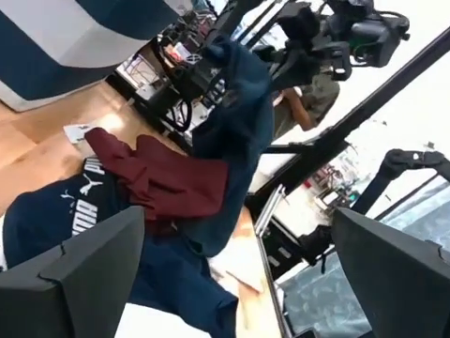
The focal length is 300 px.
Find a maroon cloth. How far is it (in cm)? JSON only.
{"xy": [174, 183], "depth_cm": 43.3}
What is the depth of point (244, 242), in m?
0.701
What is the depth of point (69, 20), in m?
0.326
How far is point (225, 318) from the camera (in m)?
0.385
